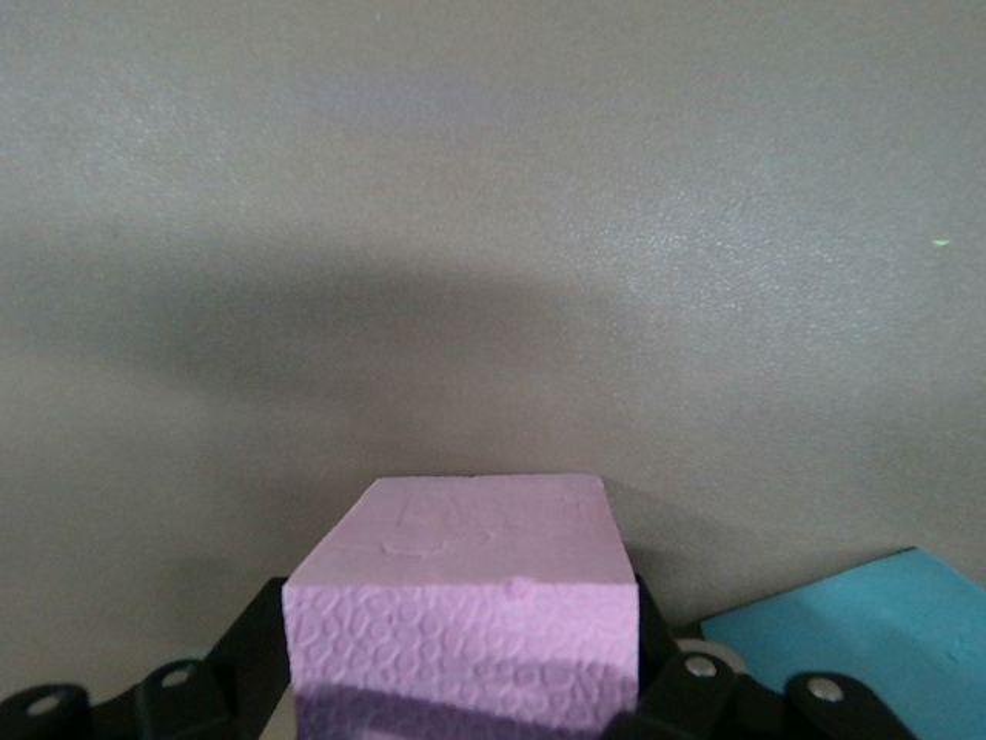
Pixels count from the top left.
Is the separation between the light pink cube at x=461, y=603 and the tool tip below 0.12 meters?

Yep.

